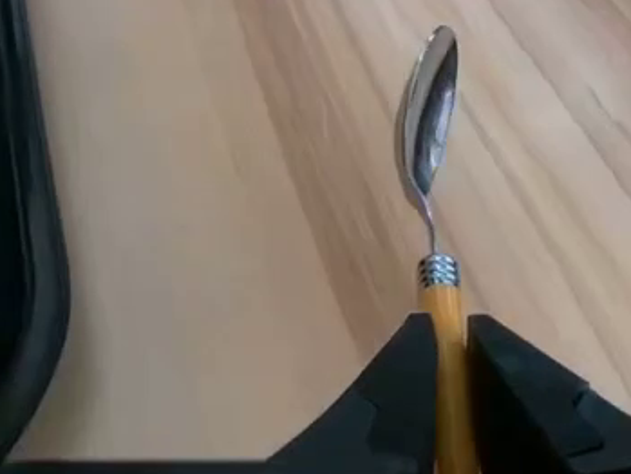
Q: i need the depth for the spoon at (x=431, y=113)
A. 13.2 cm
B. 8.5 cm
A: A
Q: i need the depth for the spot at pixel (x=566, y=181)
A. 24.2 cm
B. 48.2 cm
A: A
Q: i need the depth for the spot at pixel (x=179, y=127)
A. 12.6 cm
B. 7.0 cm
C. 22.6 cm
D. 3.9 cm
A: C
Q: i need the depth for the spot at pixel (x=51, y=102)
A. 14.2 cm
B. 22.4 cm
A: B
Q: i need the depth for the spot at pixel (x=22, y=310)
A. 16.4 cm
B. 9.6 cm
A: A
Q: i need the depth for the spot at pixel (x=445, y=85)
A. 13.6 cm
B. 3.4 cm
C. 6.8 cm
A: A
